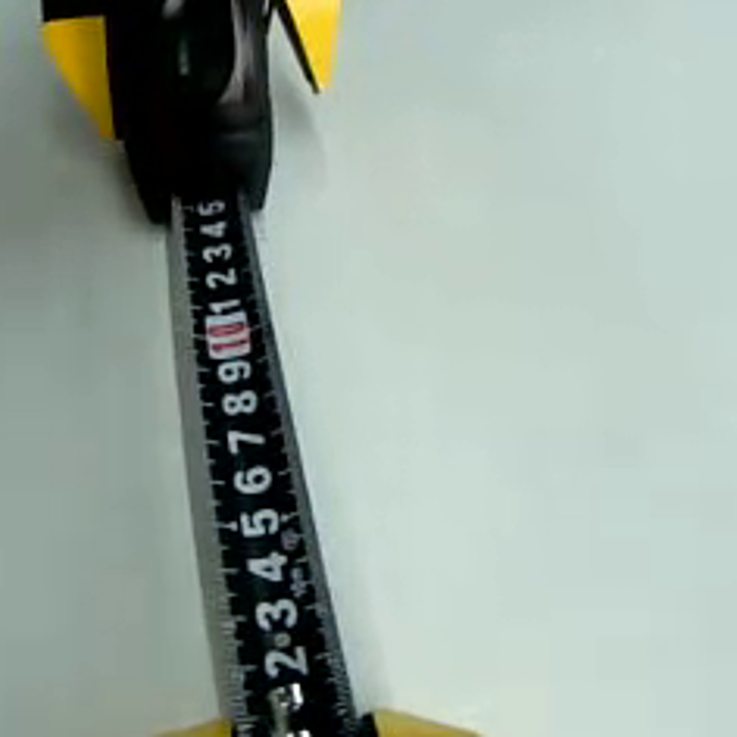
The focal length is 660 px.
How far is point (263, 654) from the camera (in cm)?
11.6
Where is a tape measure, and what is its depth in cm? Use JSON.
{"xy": [282, 676], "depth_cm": 11.4}
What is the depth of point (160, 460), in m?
0.161
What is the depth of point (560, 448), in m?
0.157
